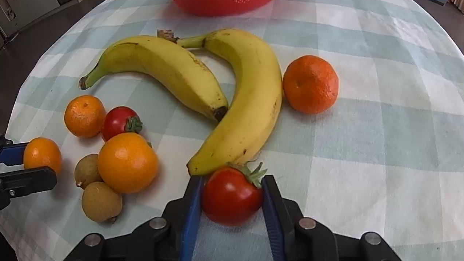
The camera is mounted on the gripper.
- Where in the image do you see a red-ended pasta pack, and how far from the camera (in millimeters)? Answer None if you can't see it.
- None
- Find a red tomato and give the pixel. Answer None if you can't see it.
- (232, 196)
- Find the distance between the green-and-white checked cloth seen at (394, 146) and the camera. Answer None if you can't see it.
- Approx. 123 millimetres
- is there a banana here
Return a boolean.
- True
